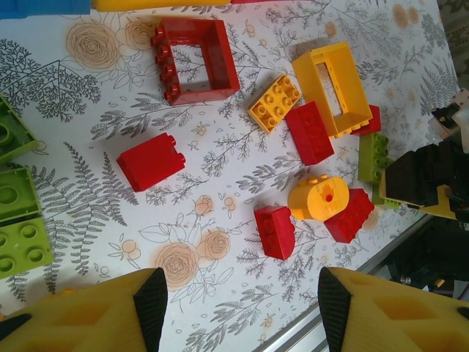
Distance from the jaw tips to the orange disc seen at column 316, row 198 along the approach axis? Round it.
Looking down the gripper's axis, the fingertips are behind the orange disc seen at column 316, row 198 by 18 centimetres.

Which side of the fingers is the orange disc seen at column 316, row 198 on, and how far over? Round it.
With respect to the gripper tips, the lateral displacement of the orange disc seen at column 316, row 198 is 8 centimetres right.

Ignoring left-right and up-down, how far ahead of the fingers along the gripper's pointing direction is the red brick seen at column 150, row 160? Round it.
Looking down the gripper's axis, the fingertips are behind the red brick seen at column 150, row 160 by 13 centimetres.

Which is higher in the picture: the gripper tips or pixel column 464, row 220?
In the picture, pixel column 464, row 220 appears higher than the gripper tips.

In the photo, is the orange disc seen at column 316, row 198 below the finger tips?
Nope.

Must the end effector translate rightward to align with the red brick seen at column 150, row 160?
nope

